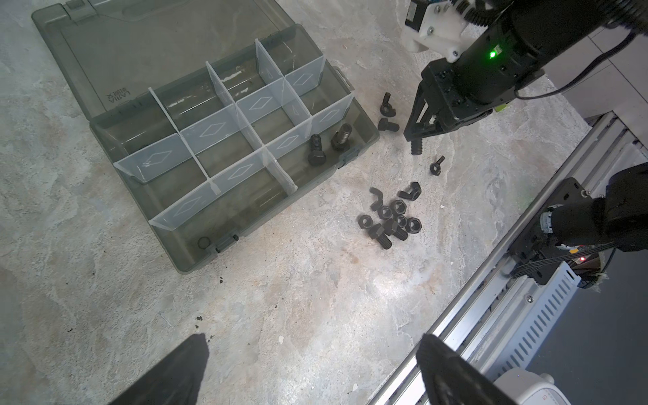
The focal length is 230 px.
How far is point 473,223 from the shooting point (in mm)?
366

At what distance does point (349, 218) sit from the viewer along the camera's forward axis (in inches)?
13.05

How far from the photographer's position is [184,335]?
26.6 centimetres

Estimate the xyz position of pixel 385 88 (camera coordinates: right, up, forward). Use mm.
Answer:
(123, 200, 389)

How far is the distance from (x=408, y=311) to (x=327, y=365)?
13.1cm

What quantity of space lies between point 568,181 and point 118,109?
0.689 m

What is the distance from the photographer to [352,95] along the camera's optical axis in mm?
303

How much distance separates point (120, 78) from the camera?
312 millimetres

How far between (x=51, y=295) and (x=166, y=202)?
149 mm

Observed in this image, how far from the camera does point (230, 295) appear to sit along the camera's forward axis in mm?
284

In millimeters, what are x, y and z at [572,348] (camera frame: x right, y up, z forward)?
(396, -194, 345)

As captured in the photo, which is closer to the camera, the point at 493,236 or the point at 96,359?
the point at 96,359

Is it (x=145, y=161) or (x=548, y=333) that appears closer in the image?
(x=145, y=161)

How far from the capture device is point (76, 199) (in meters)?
0.276

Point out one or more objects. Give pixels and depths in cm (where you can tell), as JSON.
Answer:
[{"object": "open olive-grey case", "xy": [195, 259]}, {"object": "shaft", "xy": [416, 146], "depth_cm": 33.3}]

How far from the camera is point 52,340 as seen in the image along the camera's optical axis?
244 mm

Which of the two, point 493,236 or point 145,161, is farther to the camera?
point 493,236

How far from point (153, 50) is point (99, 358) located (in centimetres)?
38.3
